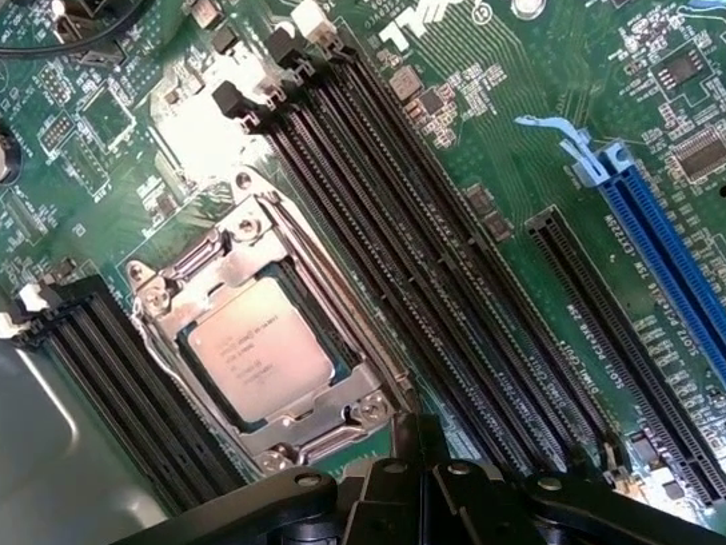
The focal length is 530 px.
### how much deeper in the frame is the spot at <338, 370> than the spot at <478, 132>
The gap is 2.3 cm.

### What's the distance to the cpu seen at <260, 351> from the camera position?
I'd estimate 17.1 cm.

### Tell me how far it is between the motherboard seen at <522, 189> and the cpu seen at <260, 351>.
approx 9.5 cm

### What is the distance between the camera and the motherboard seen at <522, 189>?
Somewhere near 14.1 cm.

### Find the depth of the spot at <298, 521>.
It's about 9.7 cm away.

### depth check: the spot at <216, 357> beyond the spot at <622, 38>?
Yes.

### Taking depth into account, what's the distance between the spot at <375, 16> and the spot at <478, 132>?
Roughly 4.2 cm in a straight line.

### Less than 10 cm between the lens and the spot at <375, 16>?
No.

